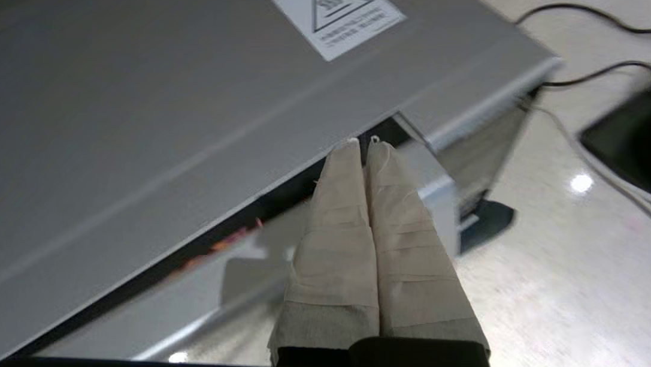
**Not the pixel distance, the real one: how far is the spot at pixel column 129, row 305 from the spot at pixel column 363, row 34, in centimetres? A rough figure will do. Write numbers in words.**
Nineteen centimetres.

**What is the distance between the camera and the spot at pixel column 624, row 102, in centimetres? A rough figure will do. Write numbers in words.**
Forty-seven centimetres.

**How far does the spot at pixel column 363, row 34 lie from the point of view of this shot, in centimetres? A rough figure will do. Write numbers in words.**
Twenty-three centimetres.

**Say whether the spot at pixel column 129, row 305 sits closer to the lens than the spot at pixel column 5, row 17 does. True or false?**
True.

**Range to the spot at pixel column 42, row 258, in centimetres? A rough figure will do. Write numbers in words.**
Twenty-one centimetres.

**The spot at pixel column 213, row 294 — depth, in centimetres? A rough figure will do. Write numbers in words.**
Eighteen centimetres.

